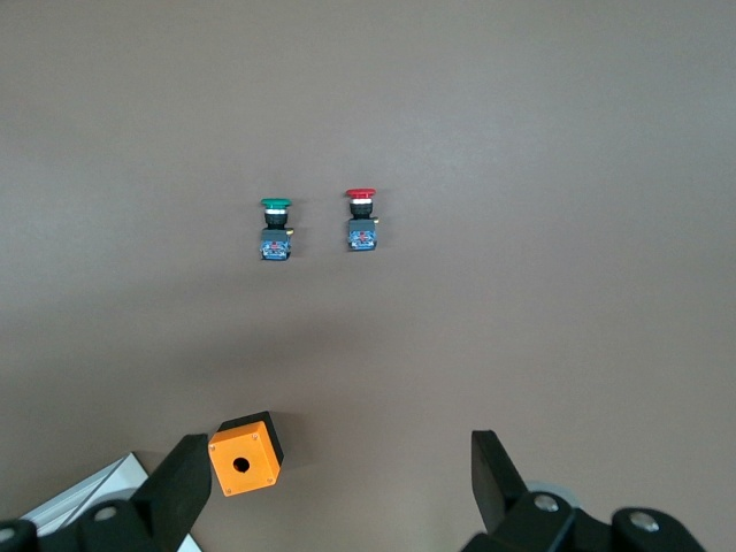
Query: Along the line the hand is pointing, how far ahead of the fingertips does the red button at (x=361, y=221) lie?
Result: 0.415 m
